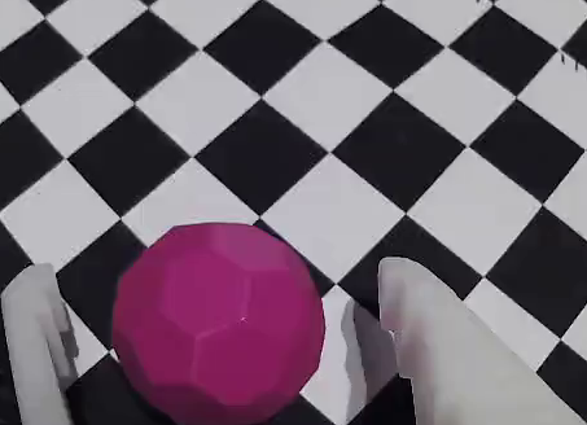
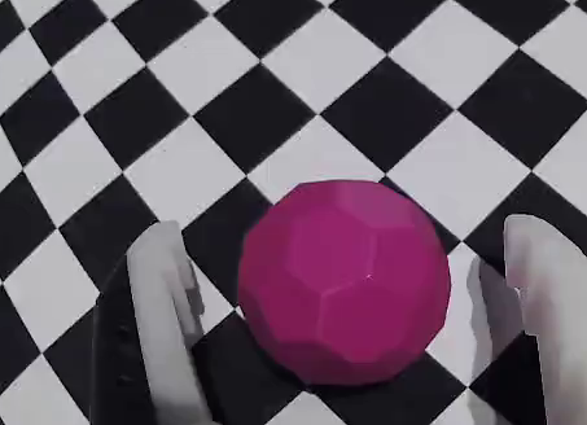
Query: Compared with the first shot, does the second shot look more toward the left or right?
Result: left
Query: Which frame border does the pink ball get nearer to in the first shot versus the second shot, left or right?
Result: left
